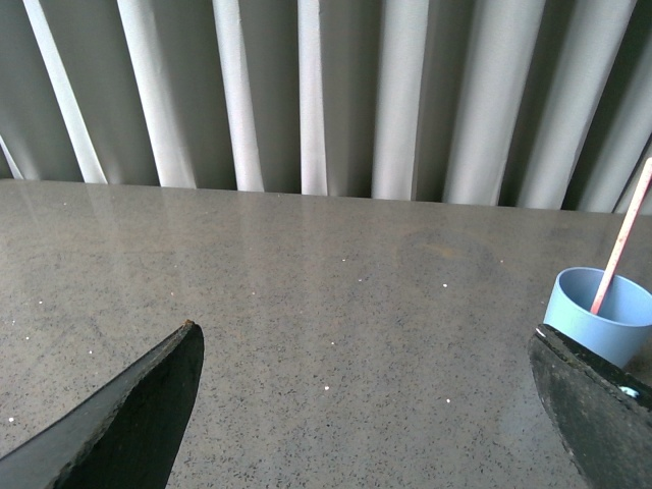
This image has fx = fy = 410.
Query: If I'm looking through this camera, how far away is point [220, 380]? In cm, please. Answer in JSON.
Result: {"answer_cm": 39}
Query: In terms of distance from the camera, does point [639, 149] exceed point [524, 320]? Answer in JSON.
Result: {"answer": true}
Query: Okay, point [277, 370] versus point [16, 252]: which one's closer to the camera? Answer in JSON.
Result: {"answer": "point [277, 370]"}
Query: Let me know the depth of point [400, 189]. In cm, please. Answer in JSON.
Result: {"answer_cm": 73}
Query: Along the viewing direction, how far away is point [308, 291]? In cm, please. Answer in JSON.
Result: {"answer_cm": 51}
